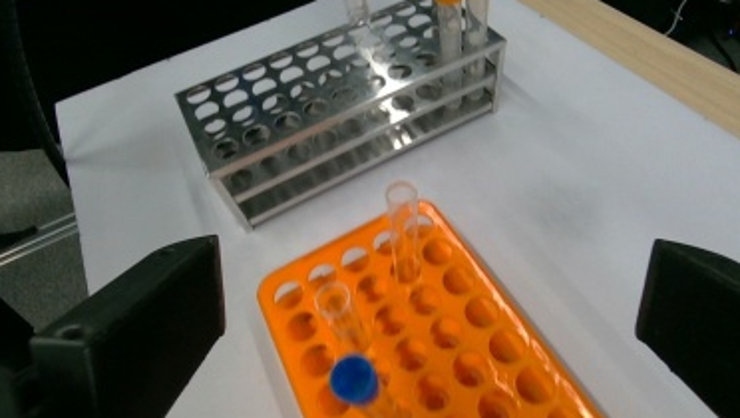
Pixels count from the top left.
The difference in camera distance, point x=90, y=178 minus the orange rack at pixel x=462, y=375, is 19 cm.
The difference in camera distance, point x=50, y=313 minus point x=392, y=68, is 79 cm.
The difference in camera distance, point x=707, y=2 minus point x=219, y=82, is 93 cm.
The Euclidean distance from point x=50, y=313 to the orange rack at pixel x=462, y=375 measures 126 cm.
The real-world distance between point x=713, y=247 and point x=90, y=178 is approximately 51 cm.
Along the camera's viewing axis, point x=713, y=247 is 29 cm out.
From the lens, point x=581, y=235 is about 31 cm away.
